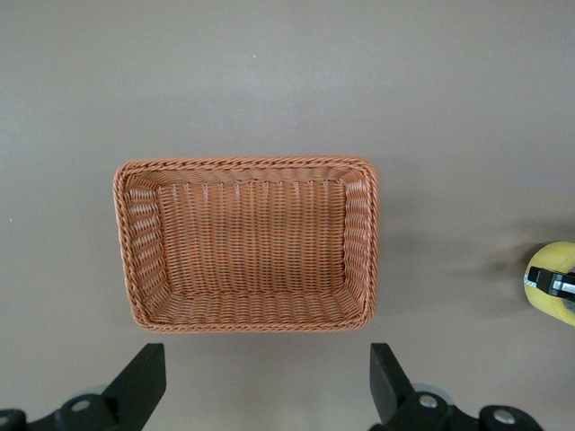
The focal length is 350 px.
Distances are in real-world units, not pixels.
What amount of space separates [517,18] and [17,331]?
86.5 cm

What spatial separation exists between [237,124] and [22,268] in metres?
0.399

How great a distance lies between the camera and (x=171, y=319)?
0.503m

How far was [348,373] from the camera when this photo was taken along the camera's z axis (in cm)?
57.2

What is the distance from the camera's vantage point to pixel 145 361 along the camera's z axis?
5.19 inches

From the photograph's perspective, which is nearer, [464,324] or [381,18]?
[381,18]

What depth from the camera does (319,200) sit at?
51.0 centimetres

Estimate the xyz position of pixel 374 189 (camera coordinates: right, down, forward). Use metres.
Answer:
(0.108, -0.039, 0.448)

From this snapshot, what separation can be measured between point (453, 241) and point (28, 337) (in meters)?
0.685

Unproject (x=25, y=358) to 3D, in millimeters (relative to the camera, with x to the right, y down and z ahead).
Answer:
(-430, 227, 561)

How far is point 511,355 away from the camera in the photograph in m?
0.566

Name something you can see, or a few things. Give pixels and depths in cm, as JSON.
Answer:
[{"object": "brown basket", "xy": [370, 243], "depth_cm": 46.4}]

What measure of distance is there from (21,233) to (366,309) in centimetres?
52.0

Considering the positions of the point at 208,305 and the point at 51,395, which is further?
the point at 51,395

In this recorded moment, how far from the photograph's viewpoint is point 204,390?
1.893 ft

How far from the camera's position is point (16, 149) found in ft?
1.611

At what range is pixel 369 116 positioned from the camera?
485mm

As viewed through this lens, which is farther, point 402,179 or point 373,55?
point 402,179
